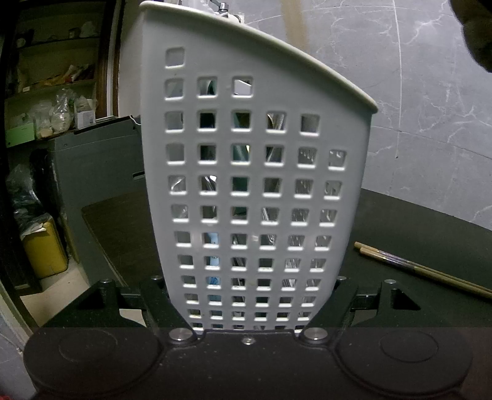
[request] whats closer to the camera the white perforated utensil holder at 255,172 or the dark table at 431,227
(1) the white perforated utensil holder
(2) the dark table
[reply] 1
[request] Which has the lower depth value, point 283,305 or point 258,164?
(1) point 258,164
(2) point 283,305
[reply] 1
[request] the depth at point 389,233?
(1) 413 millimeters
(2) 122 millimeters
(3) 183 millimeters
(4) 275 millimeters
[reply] 4
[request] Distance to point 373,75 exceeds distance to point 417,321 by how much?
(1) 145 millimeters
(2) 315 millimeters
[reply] 2
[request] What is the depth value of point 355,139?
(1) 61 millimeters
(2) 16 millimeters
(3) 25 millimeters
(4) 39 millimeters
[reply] 1
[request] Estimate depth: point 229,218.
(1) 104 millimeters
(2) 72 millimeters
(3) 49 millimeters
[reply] 2
